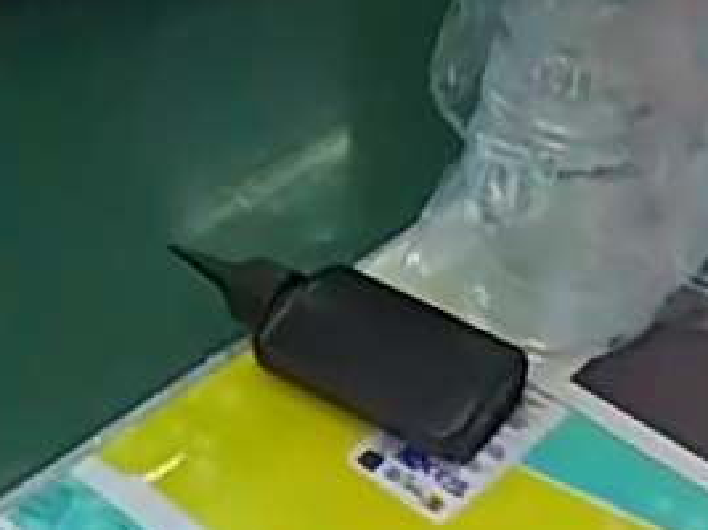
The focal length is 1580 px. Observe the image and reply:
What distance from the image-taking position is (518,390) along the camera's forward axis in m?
0.572

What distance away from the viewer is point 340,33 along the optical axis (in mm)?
947

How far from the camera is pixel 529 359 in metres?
0.594

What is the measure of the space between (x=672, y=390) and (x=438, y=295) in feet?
0.311

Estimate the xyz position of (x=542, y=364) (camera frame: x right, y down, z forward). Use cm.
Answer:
(7.1, 3.7, 59.3)

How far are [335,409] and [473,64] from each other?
133 millimetres

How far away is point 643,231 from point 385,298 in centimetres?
10.0

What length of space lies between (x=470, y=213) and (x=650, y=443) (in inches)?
4.13

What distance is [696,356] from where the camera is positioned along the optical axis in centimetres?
60.6

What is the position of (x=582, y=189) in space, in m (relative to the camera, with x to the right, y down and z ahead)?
(0.080, -0.027, 0.553)

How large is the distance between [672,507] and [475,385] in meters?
0.081

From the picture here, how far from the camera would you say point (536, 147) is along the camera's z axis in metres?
0.539

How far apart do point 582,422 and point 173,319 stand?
0.806 ft

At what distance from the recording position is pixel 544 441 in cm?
56.7

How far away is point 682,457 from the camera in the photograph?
0.558 meters

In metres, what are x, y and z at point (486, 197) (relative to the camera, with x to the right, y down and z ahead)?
(0.047, -0.024, 0.556)

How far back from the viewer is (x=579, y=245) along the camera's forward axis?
1.875ft

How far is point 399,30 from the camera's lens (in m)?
0.923
